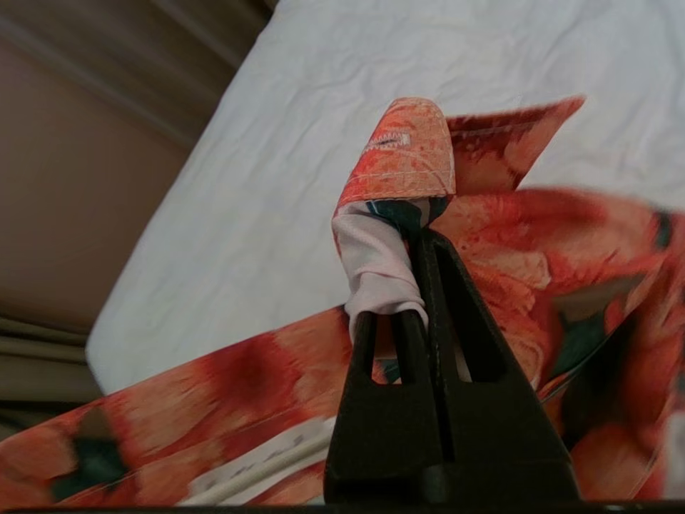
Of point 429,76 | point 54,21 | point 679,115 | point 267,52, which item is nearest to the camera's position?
point 679,115

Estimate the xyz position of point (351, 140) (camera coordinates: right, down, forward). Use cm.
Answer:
(1.3, -15.8, 62.4)

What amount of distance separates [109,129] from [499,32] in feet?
4.206

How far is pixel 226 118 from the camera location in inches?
33.42

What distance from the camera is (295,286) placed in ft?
1.976

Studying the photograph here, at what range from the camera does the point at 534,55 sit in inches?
19.09

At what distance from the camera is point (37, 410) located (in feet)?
4.658

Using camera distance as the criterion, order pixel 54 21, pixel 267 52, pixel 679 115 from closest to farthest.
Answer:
pixel 679 115
pixel 267 52
pixel 54 21

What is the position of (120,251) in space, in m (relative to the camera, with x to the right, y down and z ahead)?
(-0.740, -0.017, 1.578)

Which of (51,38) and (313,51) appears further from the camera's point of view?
(51,38)

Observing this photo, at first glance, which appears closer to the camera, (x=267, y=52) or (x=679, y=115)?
(x=679, y=115)

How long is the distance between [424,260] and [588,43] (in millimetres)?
461

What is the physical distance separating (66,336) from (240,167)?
1095mm

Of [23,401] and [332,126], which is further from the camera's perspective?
[23,401]

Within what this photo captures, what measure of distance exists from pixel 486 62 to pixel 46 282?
1465mm

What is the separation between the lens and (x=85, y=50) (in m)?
1.326

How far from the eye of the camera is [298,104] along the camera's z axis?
72.3 cm

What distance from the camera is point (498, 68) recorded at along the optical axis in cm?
50.9

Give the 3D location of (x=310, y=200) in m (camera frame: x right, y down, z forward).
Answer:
(-0.044, -0.077, 0.641)

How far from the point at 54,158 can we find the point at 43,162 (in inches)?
1.12

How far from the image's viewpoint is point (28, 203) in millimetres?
1368

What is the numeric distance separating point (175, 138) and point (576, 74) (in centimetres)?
139.4

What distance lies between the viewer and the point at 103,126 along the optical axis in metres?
1.427
